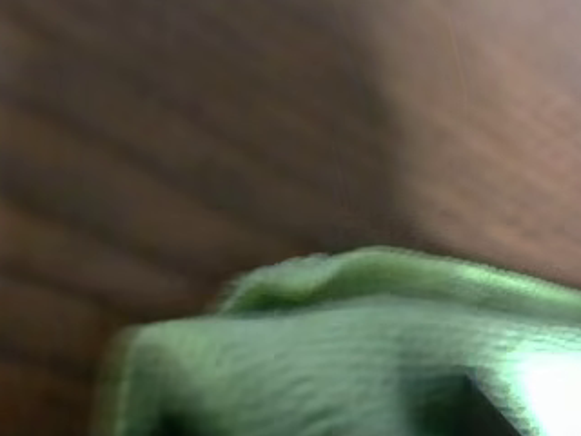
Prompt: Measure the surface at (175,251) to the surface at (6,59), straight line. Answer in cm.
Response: They're about 3.8 cm apart.

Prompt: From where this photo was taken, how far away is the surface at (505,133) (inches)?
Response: The depth is 5.7 in.

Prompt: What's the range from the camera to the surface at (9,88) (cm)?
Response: The camera is 8.7 cm from the surface at (9,88).

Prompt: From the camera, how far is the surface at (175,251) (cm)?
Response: Approximately 9.9 cm.

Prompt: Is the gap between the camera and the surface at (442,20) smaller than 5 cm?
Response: nope

